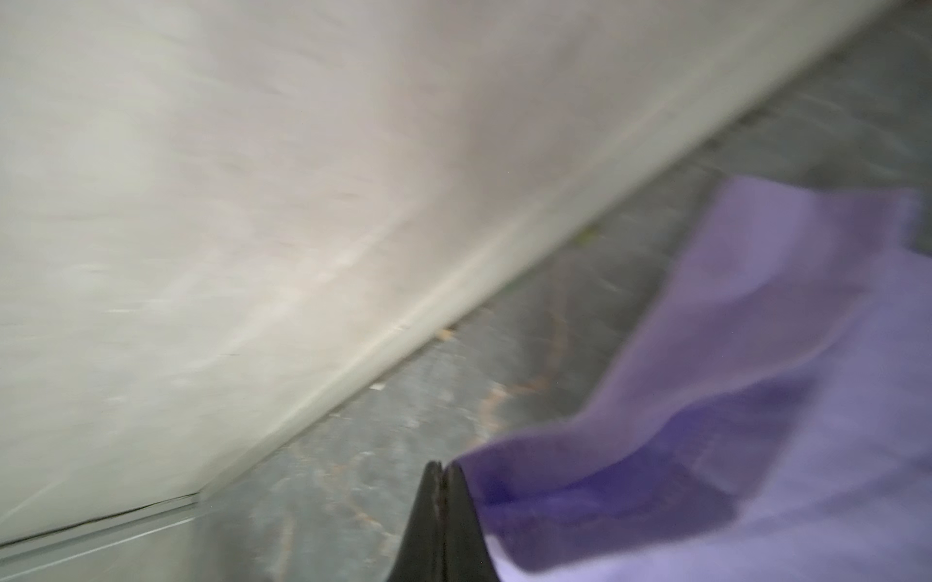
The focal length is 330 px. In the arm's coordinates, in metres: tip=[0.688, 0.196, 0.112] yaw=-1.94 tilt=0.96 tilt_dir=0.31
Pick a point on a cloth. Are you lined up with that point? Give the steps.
Cloth: pixel (801, 433)
Going straight down, the gripper lands at: (563, 433)
Error right in the picture: about 0.082 m
Error up in the picture: about 0.008 m
Picture right, in the arm's axes = (cos(yaw), sin(yaw)) = (cos(-1.94), sin(-1.94)) = (-0.361, -0.933)
Picture up, in the arm's axes = (-sin(yaw), cos(yaw)) = (0.933, -0.361)
Move = error right * picture right + error up * picture up = 0.082 * (-0.361, -0.933) + 0.008 * (0.933, -0.361) = (-0.022, -0.079) m
Goal = tip + move = (0.688, 0.196) + (-0.022, -0.079) = (0.666, 0.117) m
Length of the move = sqrt((-0.022)^2 + (-0.079)^2) = 0.082 m
Lined up (within 0.02 m)? 0.082 >= 0.02, so no
